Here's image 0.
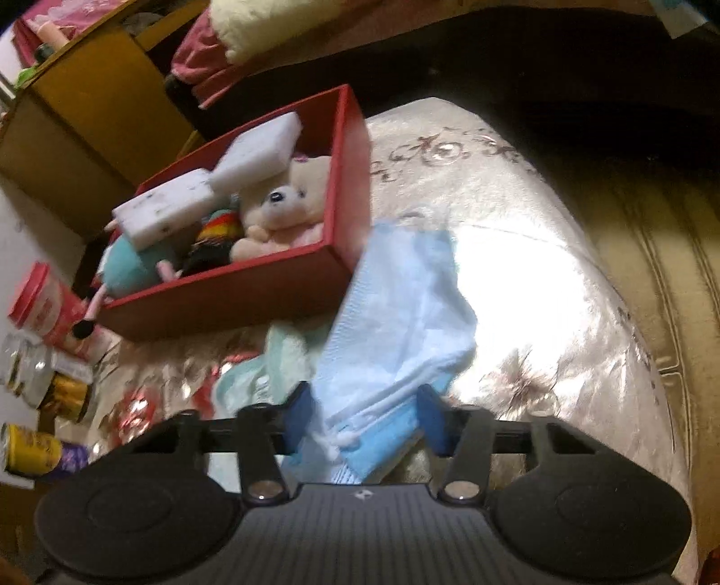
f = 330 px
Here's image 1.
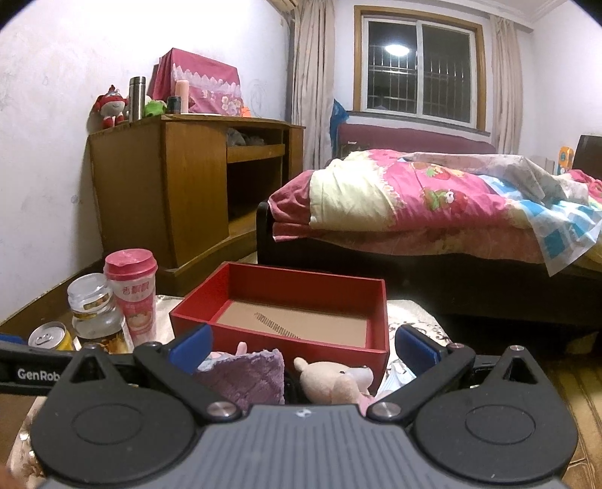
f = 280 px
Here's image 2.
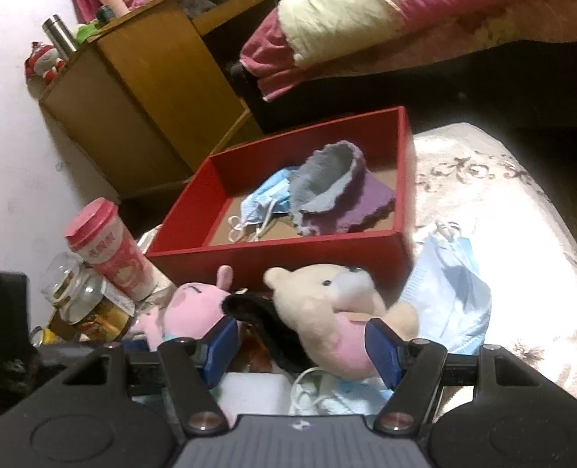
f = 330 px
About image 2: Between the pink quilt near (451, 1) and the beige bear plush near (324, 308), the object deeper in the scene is the pink quilt.
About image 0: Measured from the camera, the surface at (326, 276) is 18.8 centimetres away.
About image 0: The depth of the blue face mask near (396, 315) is 15.2 centimetres.
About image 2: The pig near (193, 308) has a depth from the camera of 25.8 centimetres.
